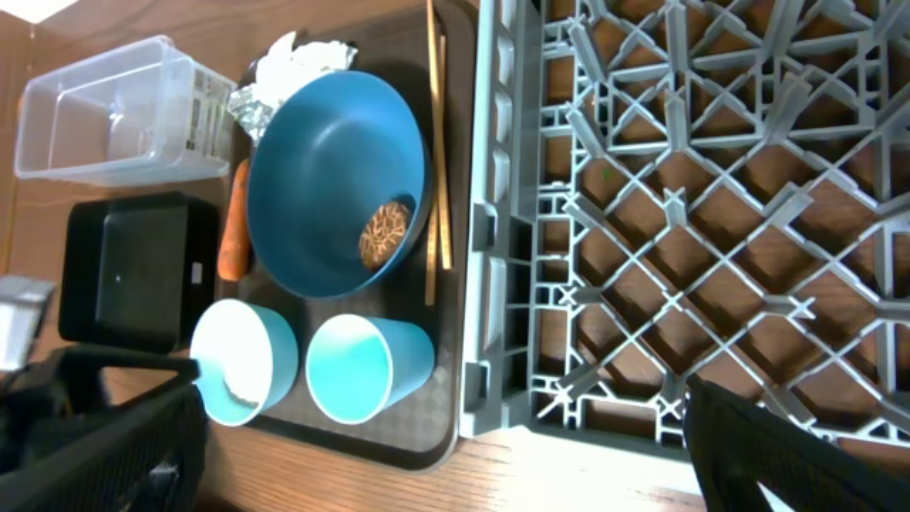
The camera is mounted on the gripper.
Q: In the camera frame (x right, y down, z forward), what are the coordinates of the light-blue cup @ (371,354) if the origin is placed at the point where the gripper's fingertips meet? Use cm.
A: -6.7, 5.1, 29.9
